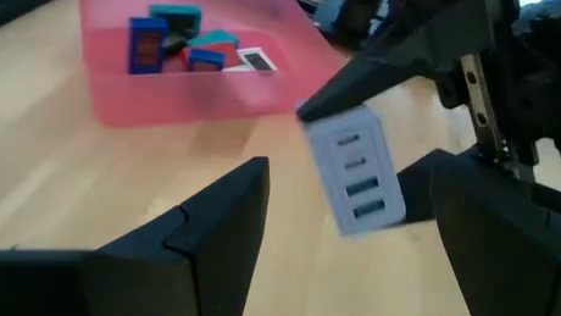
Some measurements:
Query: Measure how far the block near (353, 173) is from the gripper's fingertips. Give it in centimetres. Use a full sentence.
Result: The gap from the gripper tips to the block near (353, 173) is around 3.7 centimetres.
